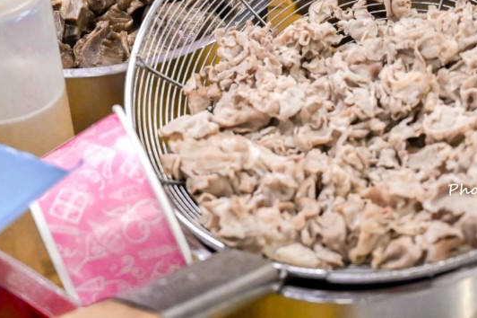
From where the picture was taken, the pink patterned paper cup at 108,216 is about 0.686 meters away.
